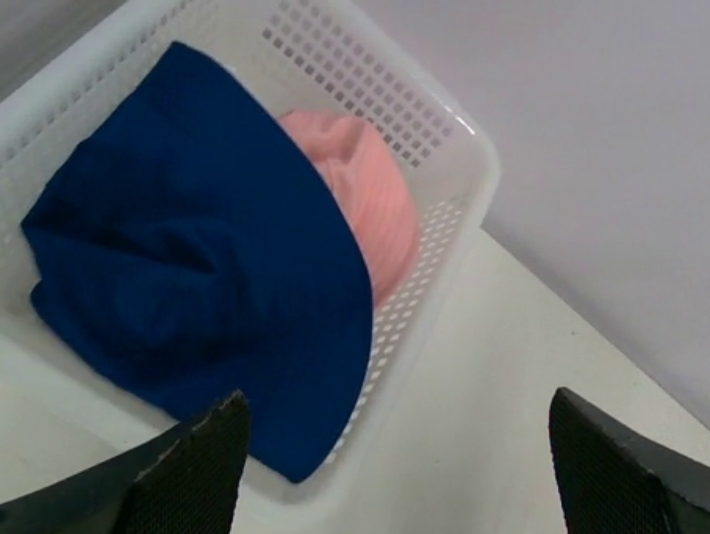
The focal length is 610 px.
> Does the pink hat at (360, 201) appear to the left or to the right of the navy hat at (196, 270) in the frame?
Right.
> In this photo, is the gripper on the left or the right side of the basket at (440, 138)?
Left.
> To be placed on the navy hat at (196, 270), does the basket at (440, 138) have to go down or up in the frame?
Down.
